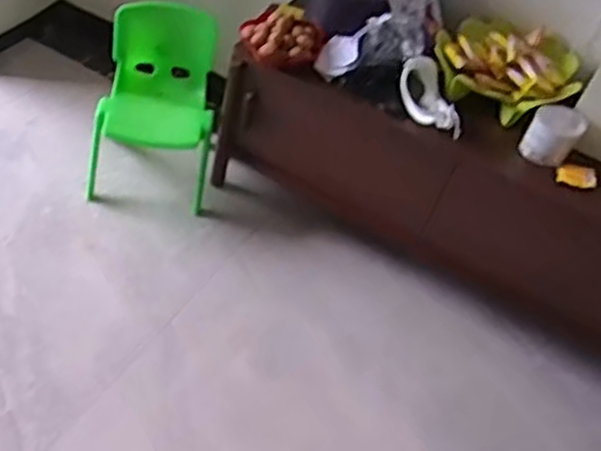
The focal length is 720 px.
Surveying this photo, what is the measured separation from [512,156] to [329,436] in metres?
0.630

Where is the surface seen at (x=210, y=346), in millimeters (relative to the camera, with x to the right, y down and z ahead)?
(-192, 256, 1509)

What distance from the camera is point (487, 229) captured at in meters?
1.509

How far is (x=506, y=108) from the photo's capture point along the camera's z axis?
1471 millimetres

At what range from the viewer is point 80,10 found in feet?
6.917

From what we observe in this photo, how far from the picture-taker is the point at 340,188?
65.01 inches

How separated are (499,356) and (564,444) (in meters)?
0.200

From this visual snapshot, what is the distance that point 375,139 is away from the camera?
1.526 meters

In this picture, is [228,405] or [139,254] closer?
[228,405]

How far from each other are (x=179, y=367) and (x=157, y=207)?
0.462m

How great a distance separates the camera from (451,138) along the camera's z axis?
4.721 ft

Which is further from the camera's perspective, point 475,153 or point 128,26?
point 128,26

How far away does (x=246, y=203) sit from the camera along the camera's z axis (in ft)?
5.998

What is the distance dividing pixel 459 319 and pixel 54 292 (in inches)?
34.63

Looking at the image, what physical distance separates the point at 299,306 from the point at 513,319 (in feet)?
1.412

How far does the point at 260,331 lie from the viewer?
1.547m

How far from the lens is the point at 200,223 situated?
174.1cm

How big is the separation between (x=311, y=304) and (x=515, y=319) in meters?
0.409

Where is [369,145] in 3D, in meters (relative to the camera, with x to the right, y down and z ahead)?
(0.133, -0.164, 1.539)

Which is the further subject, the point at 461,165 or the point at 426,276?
the point at 426,276

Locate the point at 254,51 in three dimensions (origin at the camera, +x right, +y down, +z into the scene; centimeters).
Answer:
(-9.8, -35.5, 148.1)
